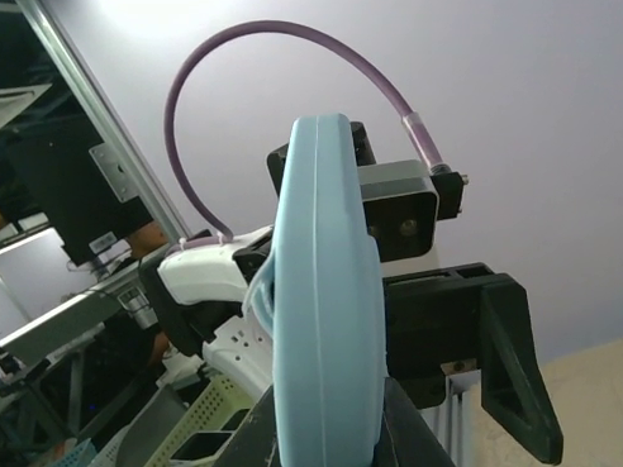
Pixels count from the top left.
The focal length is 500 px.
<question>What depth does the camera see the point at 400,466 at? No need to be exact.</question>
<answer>Approx. 6 cm.</answer>
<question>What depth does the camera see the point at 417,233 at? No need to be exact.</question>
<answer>Approx. 23 cm.</answer>
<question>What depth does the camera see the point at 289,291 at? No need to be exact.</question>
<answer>Approx. 7 cm.</answer>
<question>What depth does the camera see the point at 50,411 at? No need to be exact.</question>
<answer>Approx. 317 cm.</answer>
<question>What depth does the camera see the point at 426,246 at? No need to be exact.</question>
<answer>Approx. 24 cm.</answer>
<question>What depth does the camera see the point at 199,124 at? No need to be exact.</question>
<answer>Approx. 79 cm.</answer>
